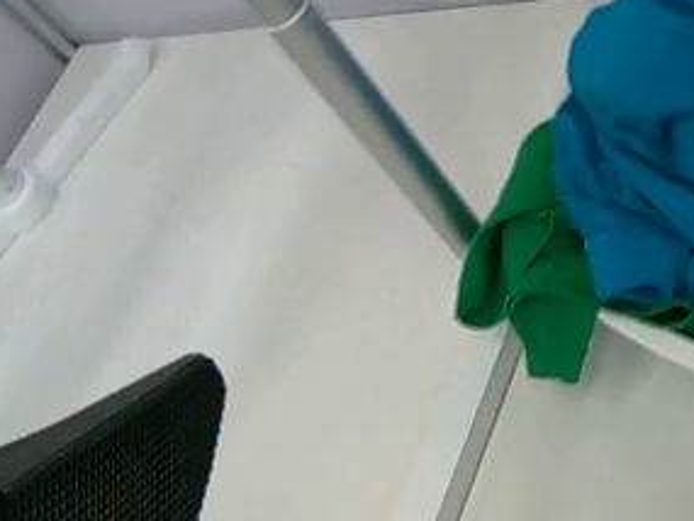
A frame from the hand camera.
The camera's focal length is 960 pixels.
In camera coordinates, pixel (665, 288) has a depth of 16 inches.
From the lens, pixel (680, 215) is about 17 inches away.
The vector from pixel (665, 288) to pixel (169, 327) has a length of 17 inches.
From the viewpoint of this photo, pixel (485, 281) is 20 inches away.
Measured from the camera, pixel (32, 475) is 4 inches away.
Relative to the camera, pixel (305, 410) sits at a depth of 25 inches.
